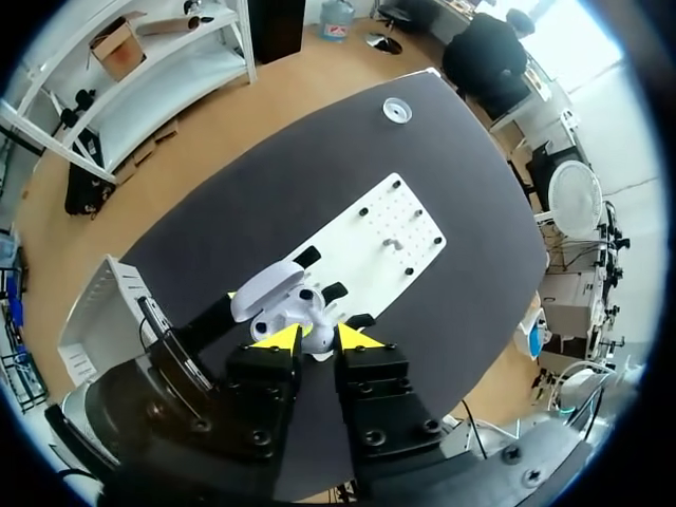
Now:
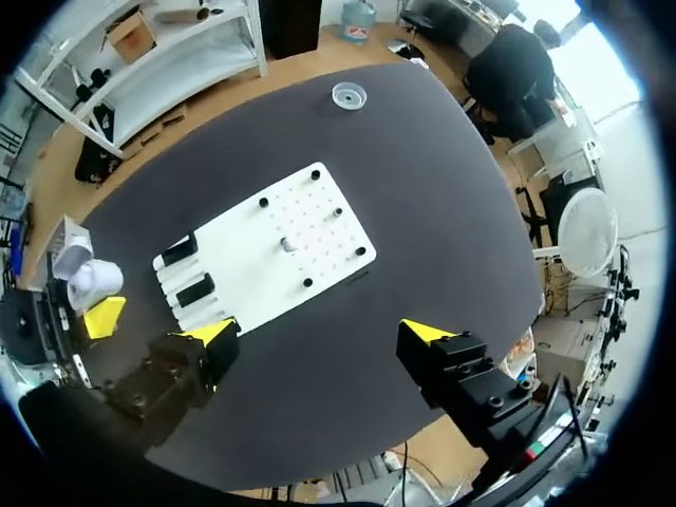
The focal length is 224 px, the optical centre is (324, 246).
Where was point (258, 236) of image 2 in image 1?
[364, 240]
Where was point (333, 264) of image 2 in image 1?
[421, 254]
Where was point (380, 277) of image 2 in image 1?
[451, 258]
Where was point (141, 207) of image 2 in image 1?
[217, 229]
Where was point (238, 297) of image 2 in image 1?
[356, 297]
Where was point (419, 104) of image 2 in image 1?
[445, 112]
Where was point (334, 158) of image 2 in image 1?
[402, 167]
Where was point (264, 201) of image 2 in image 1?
[365, 210]
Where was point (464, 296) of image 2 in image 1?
[500, 263]
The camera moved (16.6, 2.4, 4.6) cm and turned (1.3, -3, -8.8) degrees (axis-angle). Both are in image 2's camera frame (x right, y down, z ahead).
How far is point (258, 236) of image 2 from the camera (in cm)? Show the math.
Same point in image 1: (364, 240)
Lens distortion: small
Without the rotation = (364, 240) rotated by (-1.3, 3, 8.8) degrees = (376, 252)
Parallax in x = 376 - 258 = 118 px
Pixels from centre = 376 - 324 = 52 px
Depth = (focal length · move right - pixels from centre · move ahead) / parallax = (224 · 16.6 - 52 · 4.6) / 118 = (3718.4 - 239.2) / 118 = 3479.2 / 118 = 29.5 cm
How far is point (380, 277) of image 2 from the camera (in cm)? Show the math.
Same point in image 1: (451, 258)
Lens distortion: too large to triangulate
Depth by eye ≈ 30.5 cm
